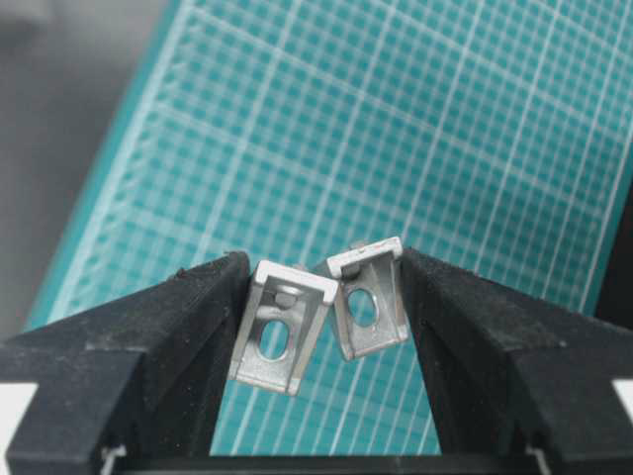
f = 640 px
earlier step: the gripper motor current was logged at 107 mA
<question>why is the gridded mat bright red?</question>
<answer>it's not red, it's teal green</answer>
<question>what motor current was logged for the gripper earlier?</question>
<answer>107 mA</answer>
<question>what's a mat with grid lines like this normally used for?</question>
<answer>protecting the table while cutting</answer>
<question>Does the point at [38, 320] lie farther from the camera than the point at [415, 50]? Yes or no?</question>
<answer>no</answer>
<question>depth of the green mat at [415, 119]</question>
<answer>About 33.7 cm from the camera.</answer>
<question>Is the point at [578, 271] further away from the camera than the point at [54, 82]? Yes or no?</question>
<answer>yes</answer>
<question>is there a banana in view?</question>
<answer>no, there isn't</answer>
